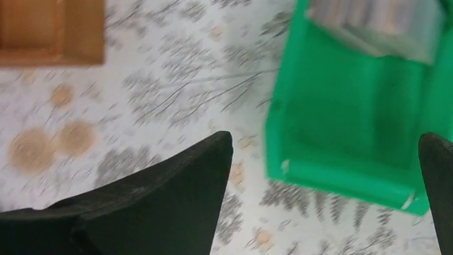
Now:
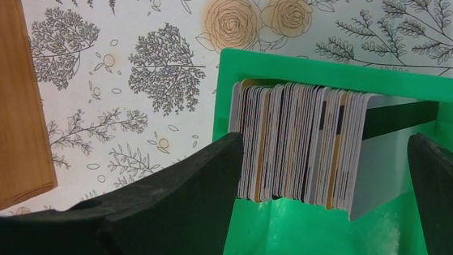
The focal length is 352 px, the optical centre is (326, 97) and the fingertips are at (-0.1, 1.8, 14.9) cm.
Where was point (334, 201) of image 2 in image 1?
[390, 26]
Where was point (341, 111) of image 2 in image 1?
out of view
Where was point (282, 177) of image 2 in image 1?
[353, 6]
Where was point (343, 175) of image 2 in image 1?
[400, 7]
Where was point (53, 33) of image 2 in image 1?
out of view
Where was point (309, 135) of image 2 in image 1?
out of view
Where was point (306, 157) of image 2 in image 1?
out of view
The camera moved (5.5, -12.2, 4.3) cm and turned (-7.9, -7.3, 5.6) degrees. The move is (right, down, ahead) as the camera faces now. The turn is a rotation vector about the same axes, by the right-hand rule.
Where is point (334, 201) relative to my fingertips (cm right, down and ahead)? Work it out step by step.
In image 1: (390, 26)
Lens distortion: small
With the camera's turn undone = (390, 26) rotated by (7.9, 7.3, -5.6) degrees = (431, -38)
Shift in y = -38 - 201 = -239 px
Pixels from centre = -38 - 97 = -135 px
Depth = (focal length * move down - pixels from centre * move ahead) / shift = (352 * (-12.2) - (-135) * 4.3) / (-239) = (-4294.4 - (-580.5)) / (-239) = -3713.9 / (-239) = 15.5 cm
Right of the camera = (x - centre x) * depth / focal length = (334 - 326) * 15.5 / 352 = 0.4 cm
Down from the camera = (y - centre y) * depth / focal length = (201 - 97) * 15.5 / 352 = 4.6 cm
Offset = (right, down, depth) - fingertips = (0.4, 4.6, 15.5) - (-0.1, 1.8, 14.9) = (0.5, 2.8, 0.6) cm
If I closed now, would that point be between the fingertips? no
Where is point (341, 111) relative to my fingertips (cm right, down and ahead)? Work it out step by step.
In image 1: out of view, so can't triangulate
Depth: about 14.9 cm
Right of the camera = (x - centre x) * depth / focal length = (341 - 326) * 14.9 / 352 = 0.6 cm
Down from the camera = (y - centre y) * depth / focal length = (111 - 97) * 14.9 / 352 = 0.6 cm
Offset = (right, down, depth) - fingertips = (0.6, 0.6, 14.9) - (-0.1, 1.8, 14.9) = (0.7, -1.2, 0.0) cm
If I closed now, would that point be between the fingertips? maybe
